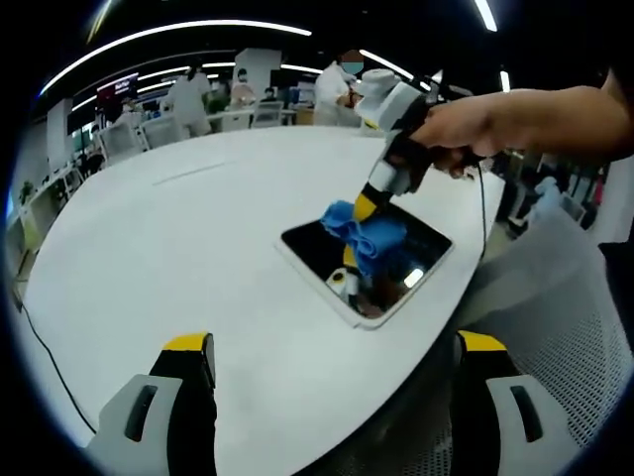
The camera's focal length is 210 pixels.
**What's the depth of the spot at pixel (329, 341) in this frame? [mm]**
169 mm

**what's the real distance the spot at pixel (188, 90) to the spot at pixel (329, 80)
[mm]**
1657 mm

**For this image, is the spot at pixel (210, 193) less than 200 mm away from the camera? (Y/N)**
N

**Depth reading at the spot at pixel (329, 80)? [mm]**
1310 mm

